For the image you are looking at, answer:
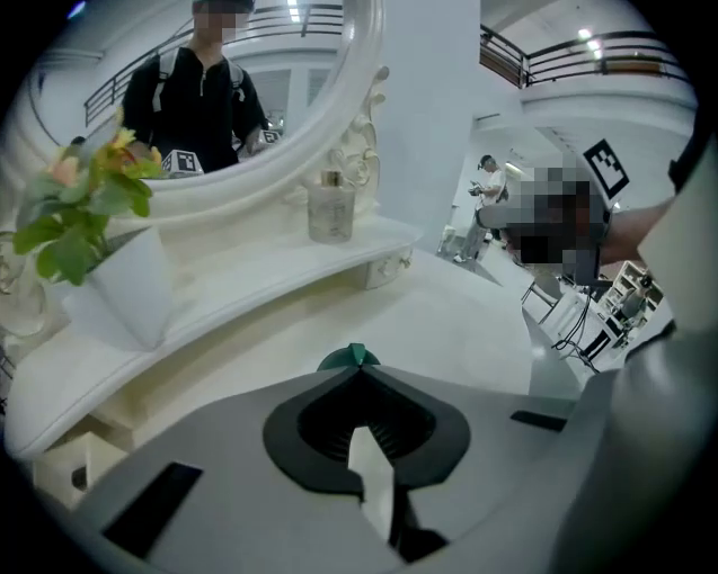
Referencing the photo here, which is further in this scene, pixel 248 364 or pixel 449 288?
pixel 449 288

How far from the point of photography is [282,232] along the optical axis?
241 mm

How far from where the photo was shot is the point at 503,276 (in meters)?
2.431

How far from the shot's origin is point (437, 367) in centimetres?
19.5

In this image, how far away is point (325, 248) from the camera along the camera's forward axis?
22.4 cm

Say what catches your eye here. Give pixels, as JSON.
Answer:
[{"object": "glass bottle", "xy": [330, 211]}, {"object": "flower pot", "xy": [117, 287]}]

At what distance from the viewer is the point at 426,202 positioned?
0.593 m

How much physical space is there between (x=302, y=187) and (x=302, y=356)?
23.9 centimetres

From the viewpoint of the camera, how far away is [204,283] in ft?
0.445

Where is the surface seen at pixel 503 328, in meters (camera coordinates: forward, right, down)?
(0.261, 0.271, 0.078)

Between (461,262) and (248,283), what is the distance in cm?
307.6

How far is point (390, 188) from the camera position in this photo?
1.749 ft

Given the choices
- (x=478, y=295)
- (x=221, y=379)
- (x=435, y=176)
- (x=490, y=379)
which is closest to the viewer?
(x=221, y=379)

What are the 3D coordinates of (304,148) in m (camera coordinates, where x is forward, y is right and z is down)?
(0.187, -0.074, -0.190)

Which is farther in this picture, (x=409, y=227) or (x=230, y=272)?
(x=409, y=227)

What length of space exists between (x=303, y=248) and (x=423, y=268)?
0.304 m

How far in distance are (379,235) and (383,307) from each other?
0.126 m

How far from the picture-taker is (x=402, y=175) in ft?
1.690
